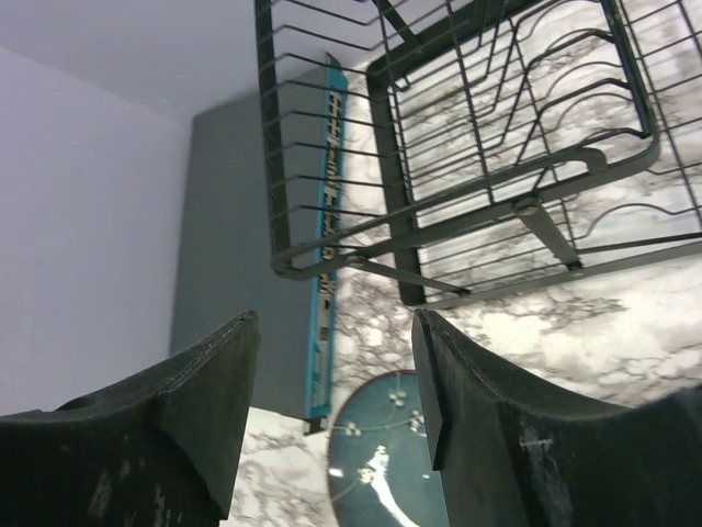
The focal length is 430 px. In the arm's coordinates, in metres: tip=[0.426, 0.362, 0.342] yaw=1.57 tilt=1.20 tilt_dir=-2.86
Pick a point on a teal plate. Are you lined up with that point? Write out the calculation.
Teal plate: pixel (384, 483)
Where the gripper would land if lowered straight down: (557, 349)
Gap right in the image ≈ -0.171 m
Gap up in the image ≈ -0.127 m
Image right, in the arm's axes = (cos(yaw), sin(yaw)) = (cos(1.57), sin(1.57)) = (0.001, 1.000)
Image up, in the arm's axes = (-sin(yaw), cos(yaw)) = (-1.000, 0.001)
Move = gap right * image right + gap up * image up = -0.171 * (0.001, 1.000) + (-0.127) * (-1.000, 0.001) = (0.127, -0.171) m
New position = tip + move = (0.426, 0.362) + (0.127, -0.171) = (0.553, 0.191) m
Length of the move = sqrt(0.127^2 + (-0.171)^2) = 0.213 m
Lined up (within 0.02 m)? 0.213 >= 0.02, so no
